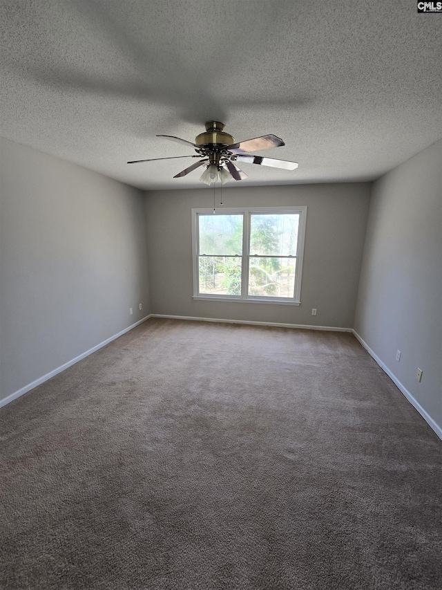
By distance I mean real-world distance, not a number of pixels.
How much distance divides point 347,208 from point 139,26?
149 inches

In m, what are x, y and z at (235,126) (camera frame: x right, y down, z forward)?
(0.11, -1.35, 2.02)

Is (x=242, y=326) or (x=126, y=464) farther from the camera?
(x=242, y=326)

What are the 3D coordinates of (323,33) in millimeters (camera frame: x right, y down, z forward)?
(446, -1135, 1092)

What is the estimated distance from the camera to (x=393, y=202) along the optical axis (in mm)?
3088

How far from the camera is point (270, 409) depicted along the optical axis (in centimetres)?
239

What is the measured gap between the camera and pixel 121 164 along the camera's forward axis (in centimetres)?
303

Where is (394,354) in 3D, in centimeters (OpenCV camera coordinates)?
(200, 69, 290)

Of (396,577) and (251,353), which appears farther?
(251,353)

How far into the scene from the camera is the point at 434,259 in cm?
224

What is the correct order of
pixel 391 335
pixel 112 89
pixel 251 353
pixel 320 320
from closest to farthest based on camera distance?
1. pixel 112 89
2. pixel 391 335
3. pixel 251 353
4. pixel 320 320

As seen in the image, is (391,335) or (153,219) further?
(153,219)

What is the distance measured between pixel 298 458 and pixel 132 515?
45.4 inches

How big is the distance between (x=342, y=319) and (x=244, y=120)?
11.8 feet

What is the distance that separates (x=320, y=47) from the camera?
3.83 feet

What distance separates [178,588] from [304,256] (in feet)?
13.4

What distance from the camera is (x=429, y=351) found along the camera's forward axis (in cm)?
226

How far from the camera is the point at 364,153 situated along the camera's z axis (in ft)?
8.51

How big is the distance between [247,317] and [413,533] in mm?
3533

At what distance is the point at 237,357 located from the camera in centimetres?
342

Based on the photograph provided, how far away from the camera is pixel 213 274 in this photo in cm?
479

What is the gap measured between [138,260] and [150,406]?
9.43ft

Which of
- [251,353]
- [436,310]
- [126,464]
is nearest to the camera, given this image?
[126,464]
